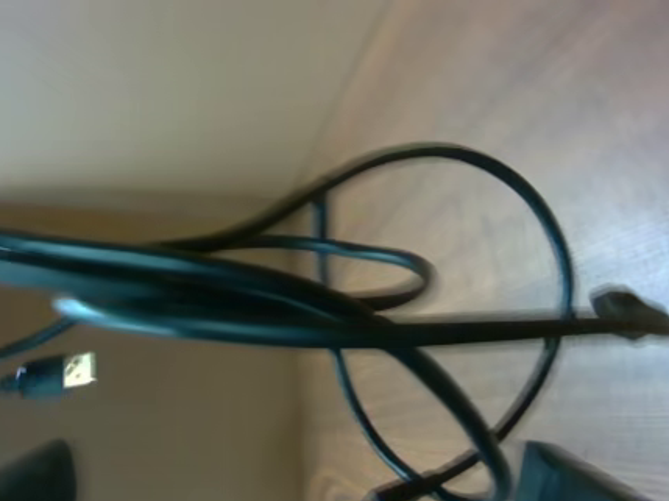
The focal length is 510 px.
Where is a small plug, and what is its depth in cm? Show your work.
Position in the image: (58, 373)
Edges: (52, 356), (60, 394)
Apparent size = √((60 - 52)² + (394 - 356)²) = 39 px
Actual size ≈ 1.6 cm
Depth = focal length × actual size / apparent size = 510 × 1.6 / 39 = 20.9 cm
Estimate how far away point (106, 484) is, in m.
0.894
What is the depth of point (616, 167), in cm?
30.4
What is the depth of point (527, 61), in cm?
38.0
